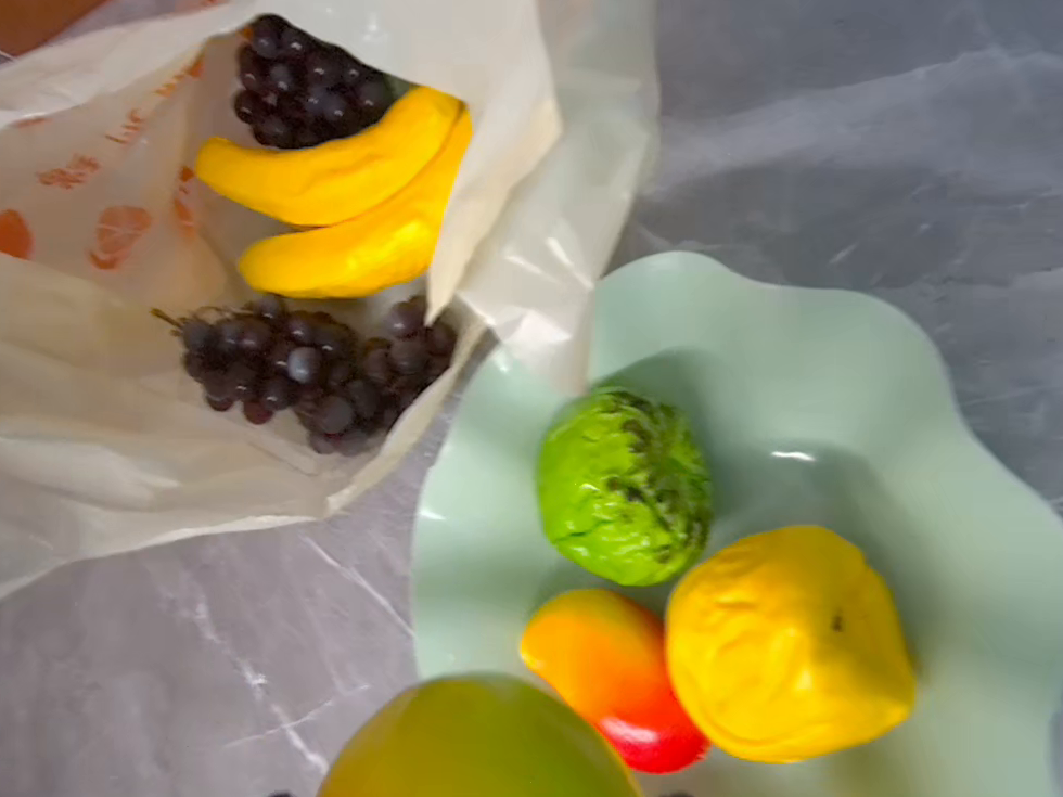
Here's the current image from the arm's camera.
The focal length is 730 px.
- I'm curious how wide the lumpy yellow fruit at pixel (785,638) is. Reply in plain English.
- The lumpy yellow fruit at pixel (785,638) has a width of 7.6cm.
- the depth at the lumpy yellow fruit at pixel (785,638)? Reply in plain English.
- In camera coordinates, the lumpy yellow fruit at pixel (785,638) has a depth of 22.1cm.
